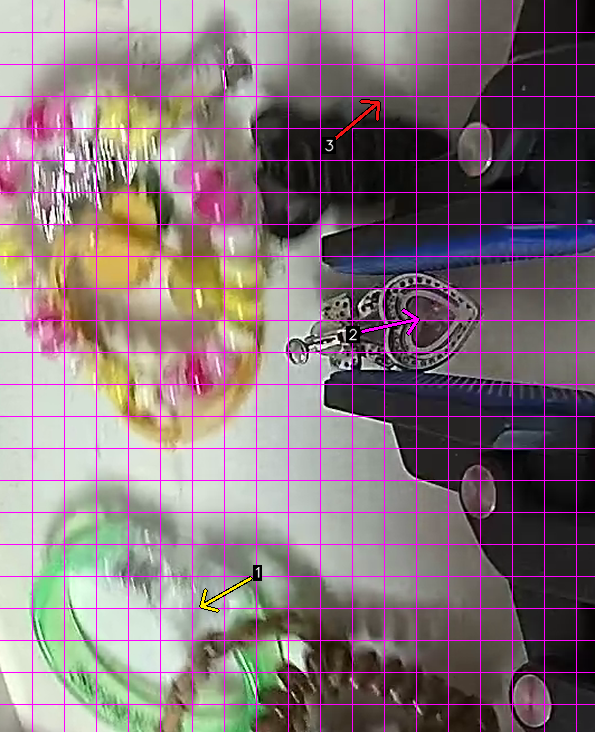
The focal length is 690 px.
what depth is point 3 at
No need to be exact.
125 mm.

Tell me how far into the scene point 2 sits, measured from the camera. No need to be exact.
127 mm.

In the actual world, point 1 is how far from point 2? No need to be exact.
87 mm.

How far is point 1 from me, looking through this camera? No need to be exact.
160 mm.

